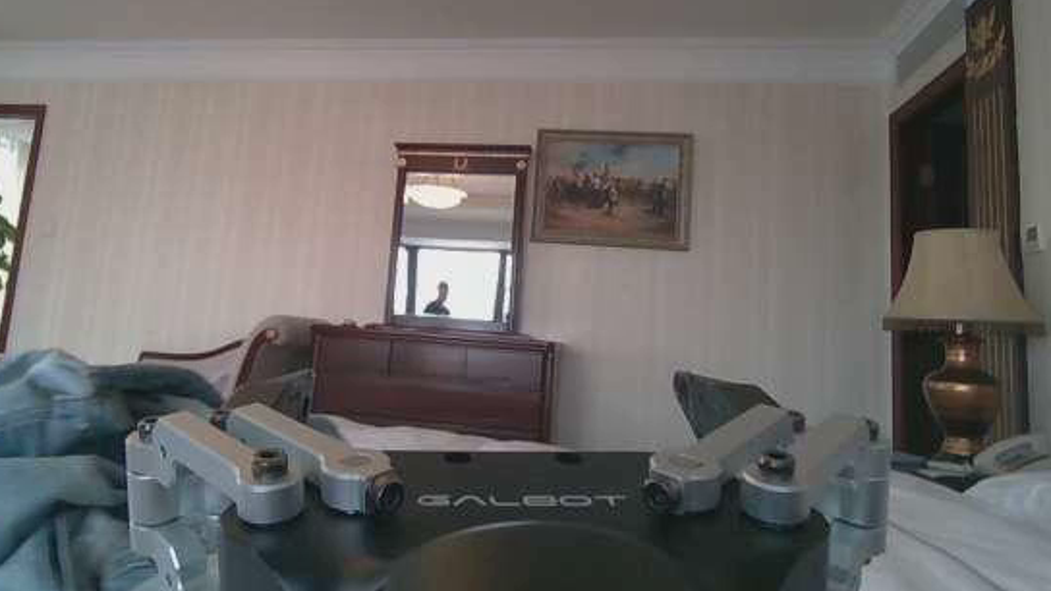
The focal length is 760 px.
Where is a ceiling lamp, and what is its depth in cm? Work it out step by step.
Location: (435, 196)
Opposite edges: (410, 185), (460, 202)
Span in the image = sqrt((460 - 410)^2 + (202 - 185)^2) = 53 px
Real span ≈ 28.6 cm
Depth = focal length * real span / span in the image = 760 * 28.6 / 53 = 410.1 cm
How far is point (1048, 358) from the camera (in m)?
2.287
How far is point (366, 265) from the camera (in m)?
4.125
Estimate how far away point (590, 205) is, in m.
3.949
